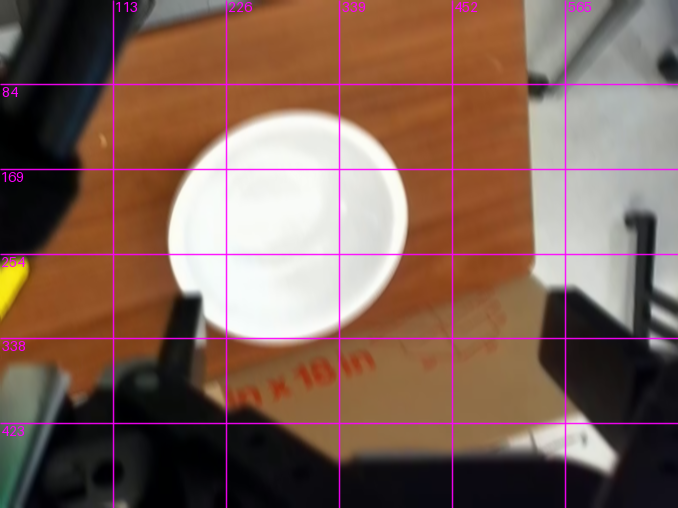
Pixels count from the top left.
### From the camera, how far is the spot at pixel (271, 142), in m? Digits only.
0.526

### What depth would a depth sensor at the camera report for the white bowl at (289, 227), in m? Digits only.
0.585

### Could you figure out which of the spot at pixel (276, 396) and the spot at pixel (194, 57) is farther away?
spot at pixel (276, 396)

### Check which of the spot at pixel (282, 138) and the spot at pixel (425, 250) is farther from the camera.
spot at pixel (425, 250)

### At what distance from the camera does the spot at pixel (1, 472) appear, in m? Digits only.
0.085

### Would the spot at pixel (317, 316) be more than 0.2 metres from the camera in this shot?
Yes

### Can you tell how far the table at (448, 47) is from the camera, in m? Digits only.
0.582

